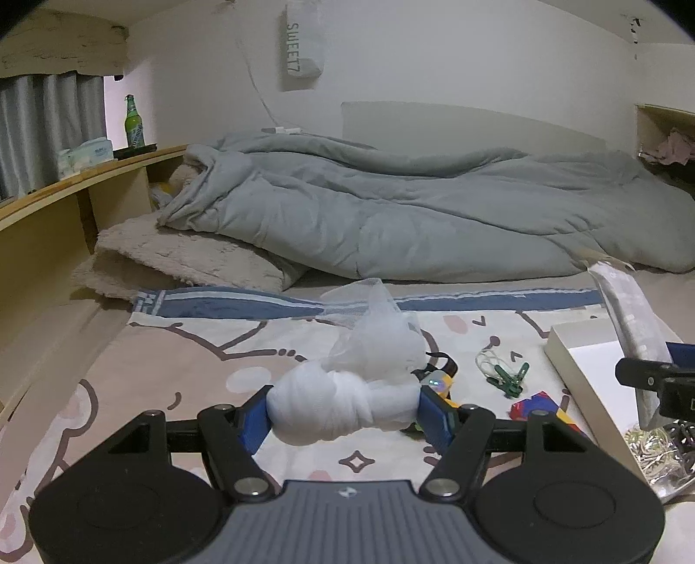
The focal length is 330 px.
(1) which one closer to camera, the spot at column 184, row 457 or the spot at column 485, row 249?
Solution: the spot at column 184, row 457
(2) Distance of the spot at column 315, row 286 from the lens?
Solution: 685 mm
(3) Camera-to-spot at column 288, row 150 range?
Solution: 766 mm
